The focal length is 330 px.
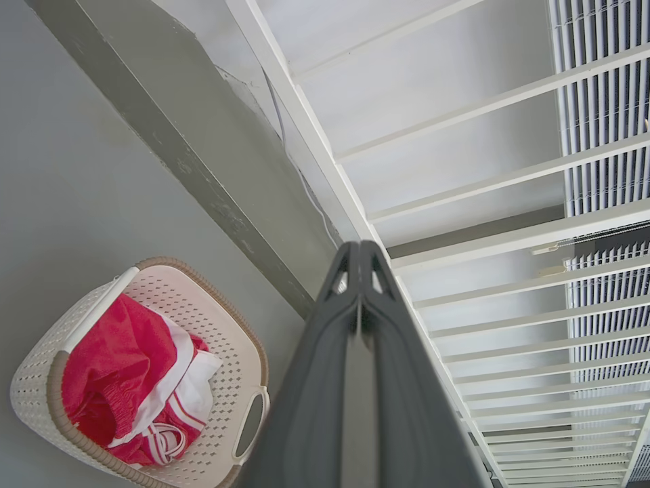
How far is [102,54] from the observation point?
1.720 feet

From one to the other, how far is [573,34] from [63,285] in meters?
0.99

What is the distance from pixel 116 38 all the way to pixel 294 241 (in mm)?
542

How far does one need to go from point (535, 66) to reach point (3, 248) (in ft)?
3.59

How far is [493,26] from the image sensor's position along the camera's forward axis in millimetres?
733

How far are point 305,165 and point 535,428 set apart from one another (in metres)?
1.68

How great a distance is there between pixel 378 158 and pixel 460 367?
950mm

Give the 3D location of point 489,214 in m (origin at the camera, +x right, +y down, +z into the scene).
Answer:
(0.558, -0.101, 1.083)

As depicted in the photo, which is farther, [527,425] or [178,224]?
[527,425]

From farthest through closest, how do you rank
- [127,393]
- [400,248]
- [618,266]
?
[400,248], [618,266], [127,393]

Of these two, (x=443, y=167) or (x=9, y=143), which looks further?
(x=443, y=167)

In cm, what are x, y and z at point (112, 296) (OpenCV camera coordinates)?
(-22.0, 5.4, 35.3)

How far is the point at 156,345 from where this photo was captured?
47.0 centimetres

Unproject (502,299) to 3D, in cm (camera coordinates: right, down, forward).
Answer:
(65.9, 20.9, 119.6)

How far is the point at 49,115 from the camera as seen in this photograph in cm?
48.4

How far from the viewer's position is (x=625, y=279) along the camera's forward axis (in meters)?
0.94

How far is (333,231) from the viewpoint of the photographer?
1.12m

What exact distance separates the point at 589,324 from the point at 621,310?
0.11 m

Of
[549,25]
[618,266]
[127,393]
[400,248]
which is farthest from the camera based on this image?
[400,248]

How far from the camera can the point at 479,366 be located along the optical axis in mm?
1368

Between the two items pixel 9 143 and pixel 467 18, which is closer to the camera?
pixel 9 143

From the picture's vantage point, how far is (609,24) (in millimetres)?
563

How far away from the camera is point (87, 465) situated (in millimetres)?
422
